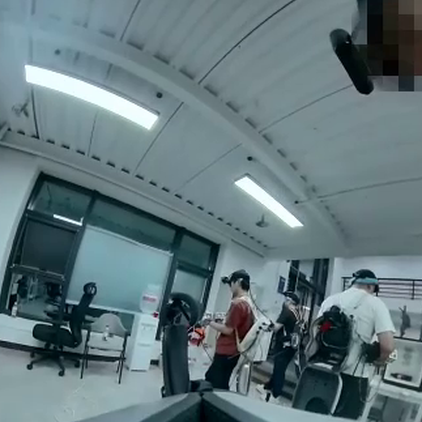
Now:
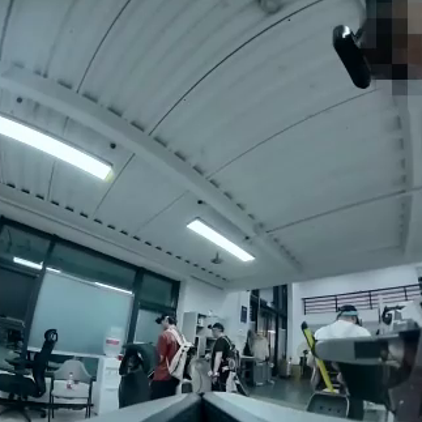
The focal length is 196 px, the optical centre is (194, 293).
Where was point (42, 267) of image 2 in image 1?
[82, 223]
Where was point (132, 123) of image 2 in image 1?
[181, 70]
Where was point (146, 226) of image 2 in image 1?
[190, 183]
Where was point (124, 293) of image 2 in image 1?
[163, 253]
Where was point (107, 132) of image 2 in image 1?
[154, 79]
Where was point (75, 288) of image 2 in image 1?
[114, 244]
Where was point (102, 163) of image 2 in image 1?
[148, 112]
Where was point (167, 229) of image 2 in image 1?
[212, 187]
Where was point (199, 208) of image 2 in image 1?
[248, 164]
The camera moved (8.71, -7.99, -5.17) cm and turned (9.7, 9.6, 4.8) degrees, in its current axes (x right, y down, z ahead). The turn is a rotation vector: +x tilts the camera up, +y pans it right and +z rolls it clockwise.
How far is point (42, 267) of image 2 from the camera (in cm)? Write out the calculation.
Match in image 1: (82, 223)
Lens distortion: too large to triangulate
Depth ≈ 261.7 cm
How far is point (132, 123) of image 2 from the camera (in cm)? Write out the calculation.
Match in image 1: (181, 70)
Lens distortion: too large to triangulate
Depth ≈ 134.7 cm
